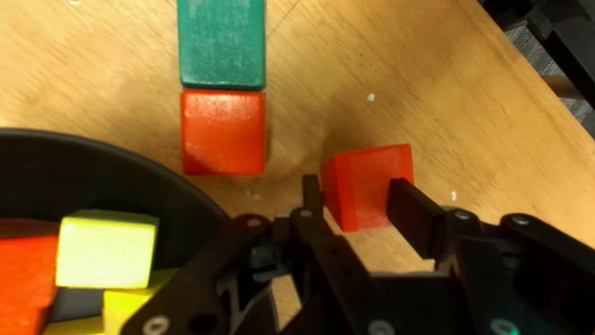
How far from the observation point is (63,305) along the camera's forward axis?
0.17m

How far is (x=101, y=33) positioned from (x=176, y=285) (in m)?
0.14

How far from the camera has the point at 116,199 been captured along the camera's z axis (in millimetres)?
158

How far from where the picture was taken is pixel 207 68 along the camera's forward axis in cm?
14.8

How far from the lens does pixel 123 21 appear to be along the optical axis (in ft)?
0.54

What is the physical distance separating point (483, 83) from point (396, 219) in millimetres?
116

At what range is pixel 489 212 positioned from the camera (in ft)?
0.73

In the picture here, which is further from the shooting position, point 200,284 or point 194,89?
point 194,89

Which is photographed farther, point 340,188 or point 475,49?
point 475,49

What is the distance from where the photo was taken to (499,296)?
0.08 metres

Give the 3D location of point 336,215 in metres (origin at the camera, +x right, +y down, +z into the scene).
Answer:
(0.019, 0.023, 0.172)

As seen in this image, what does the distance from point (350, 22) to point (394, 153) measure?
8.0 centimetres

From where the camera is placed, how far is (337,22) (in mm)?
188

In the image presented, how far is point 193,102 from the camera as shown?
0.484 ft

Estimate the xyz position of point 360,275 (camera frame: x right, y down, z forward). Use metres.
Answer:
(0.015, 0.027, 0.085)

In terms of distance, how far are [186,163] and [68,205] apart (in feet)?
0.20

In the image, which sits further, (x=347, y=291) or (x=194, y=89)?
(x=194, y=89)

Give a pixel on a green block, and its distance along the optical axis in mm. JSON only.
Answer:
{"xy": [222, 44], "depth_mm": 148}
